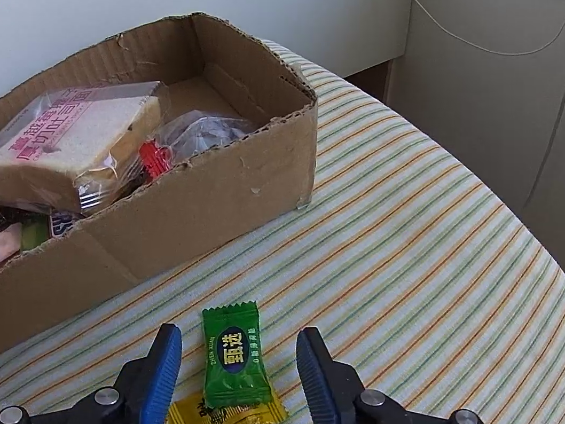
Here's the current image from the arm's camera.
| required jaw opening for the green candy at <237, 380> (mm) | 22 |
